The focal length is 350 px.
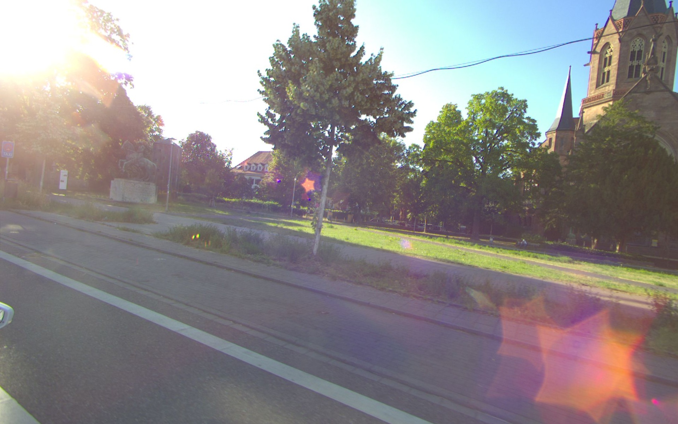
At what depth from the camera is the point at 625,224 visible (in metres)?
31.4

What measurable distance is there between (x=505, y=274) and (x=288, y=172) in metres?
42.7

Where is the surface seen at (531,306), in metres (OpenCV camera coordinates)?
(3.56, 1.52, 6.50)

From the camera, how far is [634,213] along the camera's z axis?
30156 millimetres

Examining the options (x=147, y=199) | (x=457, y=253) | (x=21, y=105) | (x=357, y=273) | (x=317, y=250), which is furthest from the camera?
(x=21, y=105)

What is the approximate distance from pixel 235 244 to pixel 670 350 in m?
10.4

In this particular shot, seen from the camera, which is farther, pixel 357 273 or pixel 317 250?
pixel 317 250

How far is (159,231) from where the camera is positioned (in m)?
12.1

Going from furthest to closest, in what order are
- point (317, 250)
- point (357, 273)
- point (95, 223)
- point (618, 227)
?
1. point (618, 227)
2. point (95, 223)
3. point (317, 250)
4. point (357, 273)

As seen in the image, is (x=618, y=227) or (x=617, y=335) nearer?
(x=617, y=335)

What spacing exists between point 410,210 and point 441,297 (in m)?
36.0

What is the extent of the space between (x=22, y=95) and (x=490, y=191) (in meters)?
50.1

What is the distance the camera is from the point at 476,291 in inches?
298

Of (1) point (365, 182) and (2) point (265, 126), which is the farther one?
(1) point (365, 182)

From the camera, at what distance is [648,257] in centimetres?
3551

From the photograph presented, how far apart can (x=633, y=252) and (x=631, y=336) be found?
3975 centimetres

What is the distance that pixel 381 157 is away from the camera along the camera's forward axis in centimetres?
4666

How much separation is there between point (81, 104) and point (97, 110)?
7900 millimetres

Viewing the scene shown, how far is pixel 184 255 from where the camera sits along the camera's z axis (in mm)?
8513

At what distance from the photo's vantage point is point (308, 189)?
50145 millimetres

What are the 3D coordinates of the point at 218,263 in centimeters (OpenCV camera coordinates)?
(-281, 93, 800)

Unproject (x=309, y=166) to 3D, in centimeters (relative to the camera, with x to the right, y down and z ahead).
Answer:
(-80, -139, 916)

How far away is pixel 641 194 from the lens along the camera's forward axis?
98.3ft
